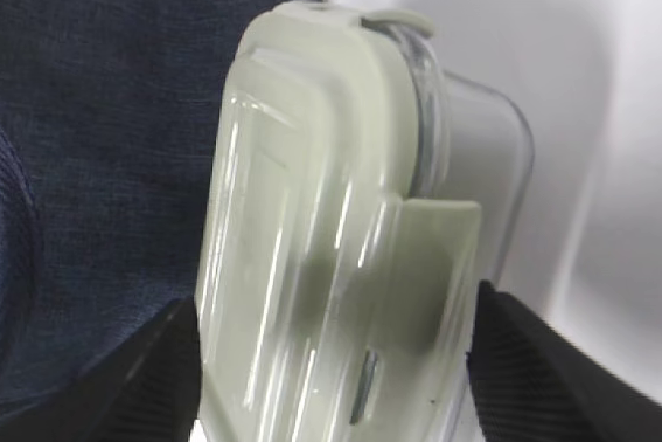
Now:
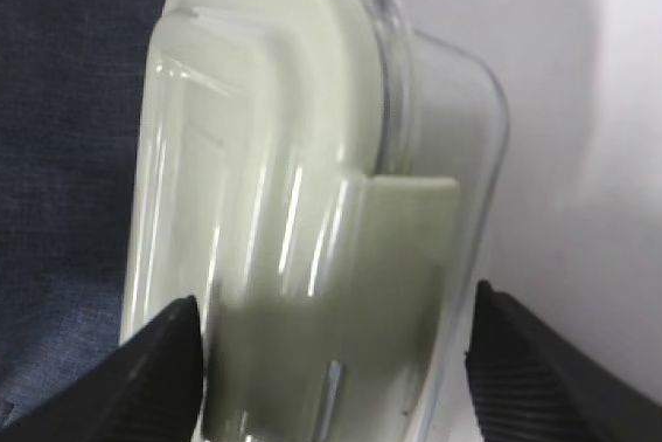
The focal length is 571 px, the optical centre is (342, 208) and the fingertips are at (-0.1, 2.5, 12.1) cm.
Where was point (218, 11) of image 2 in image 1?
[286, 56]
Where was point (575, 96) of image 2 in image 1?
[584, 132]
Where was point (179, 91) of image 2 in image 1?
[250, 120]
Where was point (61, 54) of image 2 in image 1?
[147, 83]
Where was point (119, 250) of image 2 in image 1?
[191, 254]
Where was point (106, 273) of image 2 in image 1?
[179, 273]
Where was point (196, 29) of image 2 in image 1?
[266, 70]
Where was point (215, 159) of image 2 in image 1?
[279, 179]
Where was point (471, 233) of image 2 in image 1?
[497, 248]
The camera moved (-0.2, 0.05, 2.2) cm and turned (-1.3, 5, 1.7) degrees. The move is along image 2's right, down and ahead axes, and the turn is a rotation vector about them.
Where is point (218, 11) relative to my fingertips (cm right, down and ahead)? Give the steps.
Match in image 1: (286, 56)
Lens distortion: small
With the camera's turn undone = (286, 56) rotated by (1.3, -5, -1.7) degrees = (230, 42)
Disparity in y = 42 - 11 = 31 px
Pixels from centre = 42 - 208 = -166 px
Depth = (focal length × move down - pixels from centre × move ahead) / disparity = (571 × 0.05 - (-166) × 2.2) / 31 = (28.55 - (-365.2)) / 31 = 393.75 / 31 = 12.7 cm
Right of the camera = (x - centre x) × depth / focal length = (218 - 342) × 12.7 / 571 = -2.8 cm
Down from the camera = (y - centre y) × depth / focal length = (11 - 208) × 12.7 / 571 = -4.4 cm
Offset = (right, down, depth) - fingertips = (-2.8, -4.4, 12.7) - (-0.1, 2.5, 12.1) = (-2.7, -6.9, 0.6) cm
Between the fingers? no
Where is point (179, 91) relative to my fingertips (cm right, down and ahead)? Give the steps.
Match in image 1: (250, 120)
Lens distortion: small
With the camera's turn undone = (250, 120) rotated by (1.3, -5, -1.7) degrees = (195, 109)
Disparity in y = 109 - 91 = 18 px
Pixels from centre = 109 - 208 = -99 px
Depth = (focal length × move down - pixels from centre × move ahead) / disparity = (571 × 0.05 - (-99) × 2.2) / 18 = (28.55 - (-217.8)) / 18 = 246.35 / 18 = 13.7 cm
Right of the camera = (x - centre x) × depth / focal length = (179 - 342) × 13.7 / 571 = -3.9 cm
Down from the camera = (y - centre y) × depth / focal length = (91 - 208) × 13.7 / 571 = -2.8 cm
Offset = (right, down, depth) - fingertips = (-3.9, -2.8, 13.7) - (-0.1, 2.5, 12.1) = (-3.8, -5.3, 1.6) cm
Between the fingers? no
